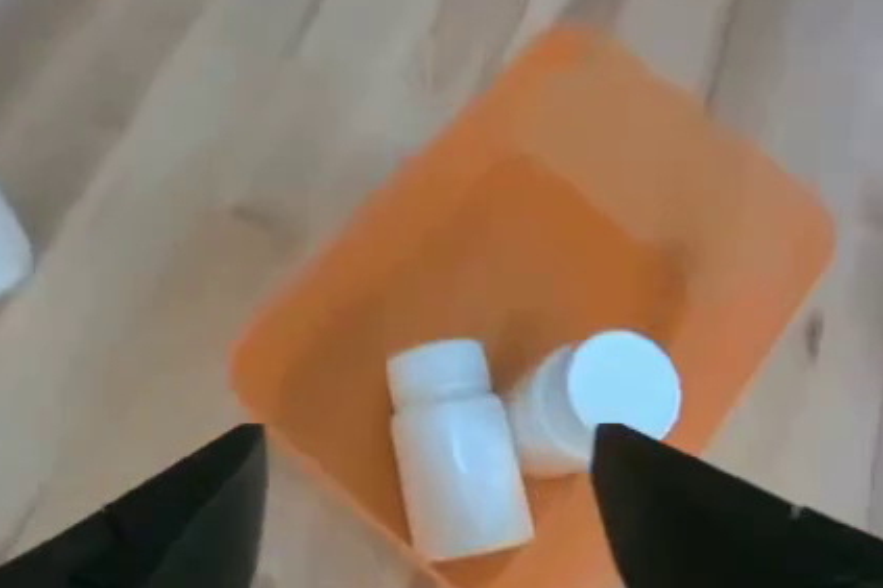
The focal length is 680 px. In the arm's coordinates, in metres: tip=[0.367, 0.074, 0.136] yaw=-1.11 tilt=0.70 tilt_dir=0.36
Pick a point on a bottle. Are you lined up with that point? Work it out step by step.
Bottle: at (466, 507)
Spot straight below the gripper: (374, 531)
Error right in the image ≈ 0.026 m
Error up in the image ≈ 0.005 m
Image right, in the arm's axes = (cos(yaw), sin(yaw)) = (cos(-1.11), sin(-1.11)) = (0.445, -0.896)
Image up, in the arm's axes = (-sin(yaw), cos(yaw)) = (0.896, 0.445)
Move = error right × image right + error up × image up = 0.026 × (0.445, -0.896) + 0.005 × (0.896, 0.445) = (0.016, -0.021) m
New position = tip + move = (0.367, 0.074) + (0.016, -0.021) = (0.383, 0.053) m
Distance to move = √(0.016² + (-0.021)²) = 0.026 m
Lined up (within 0.02 m)? 0.026 ≥ 0.02, so no
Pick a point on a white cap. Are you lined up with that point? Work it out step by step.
White cap: at (439, 370)
Spot straight below the gripper: (374, 531)
Error right in the image ≈ 0.018 m
Error up in the image ≈ 0.050 m
Image right, in the arm's axes = (cos(yaw), sin(yaw)) = (cos(-1.11), sin(-1.11)) = (0.445, -0.896)
Image up, in the arm's axes = (-sin(yaw), cos(yaw)) = (0.896, 0.445)
Move = error right × image right + error up × image up = 0.018 × (0.445, -0.896) + 0.050 × (0.896, 0.445) = (0.053, 0.006) m
New position = tip + move = (0.367, 0.074) + (0.053, 0.006) = (0.420, 0.080) m
Distance to move = √(0.053² + 0.006²) = 0.053 m
Lined up (within 0.02 m)? 0.053 ≥ 0.02, so no
